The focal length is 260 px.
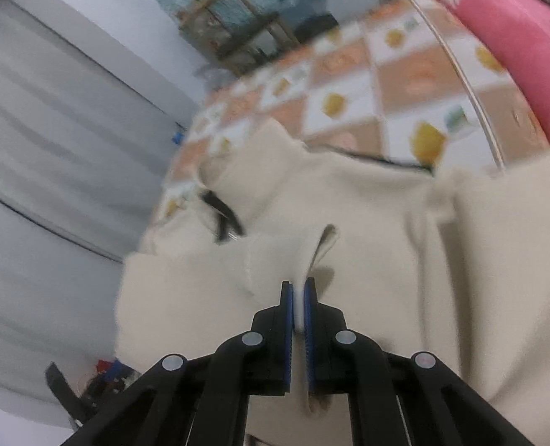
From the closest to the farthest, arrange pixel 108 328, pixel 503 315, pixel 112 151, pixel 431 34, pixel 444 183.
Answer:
pixel 503 315
pixel 444 183
pixel 431 34
pixel 108 328
pixel 112 151

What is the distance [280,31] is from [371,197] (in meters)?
1.62

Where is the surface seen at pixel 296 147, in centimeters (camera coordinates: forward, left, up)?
(21.2, -1.7, 6.4)

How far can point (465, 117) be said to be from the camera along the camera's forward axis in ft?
0.49

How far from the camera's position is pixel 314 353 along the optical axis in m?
0.07

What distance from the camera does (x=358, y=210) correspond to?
16.6cm

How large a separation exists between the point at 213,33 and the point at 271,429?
1.93 metres

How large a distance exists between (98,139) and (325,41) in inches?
54.42

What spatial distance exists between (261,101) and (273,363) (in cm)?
39.5

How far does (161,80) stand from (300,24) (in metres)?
0.98

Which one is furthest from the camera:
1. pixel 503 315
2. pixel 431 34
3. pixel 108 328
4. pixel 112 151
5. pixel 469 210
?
pixel 112 151

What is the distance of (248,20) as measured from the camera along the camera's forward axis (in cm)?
140.4

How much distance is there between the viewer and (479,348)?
0.273ft

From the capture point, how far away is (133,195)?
52.64 inches

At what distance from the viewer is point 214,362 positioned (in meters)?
0.07

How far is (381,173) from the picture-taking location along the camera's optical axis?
0.16m

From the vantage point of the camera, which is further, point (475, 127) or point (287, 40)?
point (287, 40)

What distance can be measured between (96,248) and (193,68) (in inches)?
53.79

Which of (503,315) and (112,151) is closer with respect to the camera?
(503,315)

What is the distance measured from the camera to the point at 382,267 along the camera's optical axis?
0.14 m

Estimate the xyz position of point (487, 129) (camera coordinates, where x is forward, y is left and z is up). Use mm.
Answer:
(132, -156, 71)

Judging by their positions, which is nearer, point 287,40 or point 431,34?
point 431,34

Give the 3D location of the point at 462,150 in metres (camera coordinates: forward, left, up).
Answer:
(0.145, -0.134, 0.054)
